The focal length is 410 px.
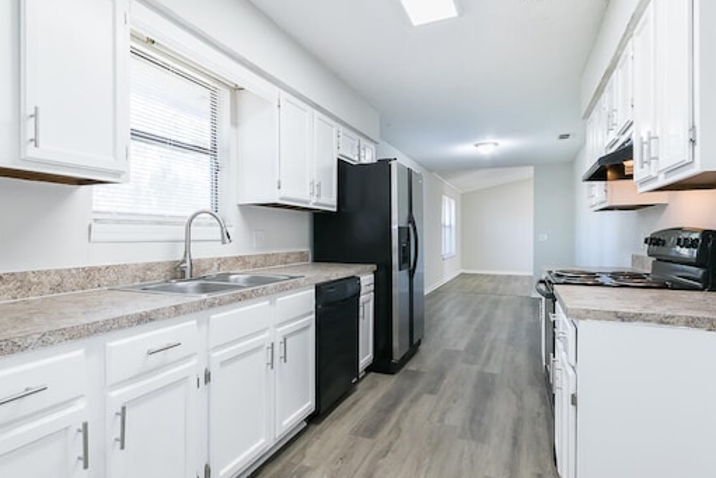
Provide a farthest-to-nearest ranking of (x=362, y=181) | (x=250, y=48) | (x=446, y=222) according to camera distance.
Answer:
(x=446, y=222) → (x=362, y=181) → (x=250, y=48)

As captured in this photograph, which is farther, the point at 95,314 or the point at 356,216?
the point at 356,216

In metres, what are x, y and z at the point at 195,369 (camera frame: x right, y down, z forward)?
(-0.64, 0.51, 1.54)

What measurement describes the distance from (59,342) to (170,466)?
66cm

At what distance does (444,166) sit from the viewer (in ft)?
26.4

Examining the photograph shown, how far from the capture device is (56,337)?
1041 mm

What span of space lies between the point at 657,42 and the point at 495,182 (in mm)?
9990

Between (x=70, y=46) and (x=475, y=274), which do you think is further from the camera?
(x=475, y=274)

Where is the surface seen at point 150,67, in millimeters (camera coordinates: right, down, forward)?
(-1155, -948, 2215)

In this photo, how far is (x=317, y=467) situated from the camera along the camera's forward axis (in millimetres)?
2029

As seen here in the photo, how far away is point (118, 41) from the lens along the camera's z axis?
1.61 metres

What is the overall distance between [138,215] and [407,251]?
7.52 ft

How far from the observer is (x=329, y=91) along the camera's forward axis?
354cm

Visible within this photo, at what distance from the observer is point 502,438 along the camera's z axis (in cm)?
241

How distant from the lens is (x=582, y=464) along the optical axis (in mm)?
1468

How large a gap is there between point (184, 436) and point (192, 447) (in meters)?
0.07

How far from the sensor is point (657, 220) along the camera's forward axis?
2927 mm

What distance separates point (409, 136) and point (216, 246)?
3.89 metres

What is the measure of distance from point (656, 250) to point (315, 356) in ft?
6.69

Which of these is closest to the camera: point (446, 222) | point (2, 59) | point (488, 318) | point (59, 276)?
point (2, 59)

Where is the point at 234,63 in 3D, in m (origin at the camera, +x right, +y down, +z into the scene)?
(-0.75, -1.05, 2.44)

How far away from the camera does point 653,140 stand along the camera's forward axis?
1.74m

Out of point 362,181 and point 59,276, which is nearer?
point 59,276
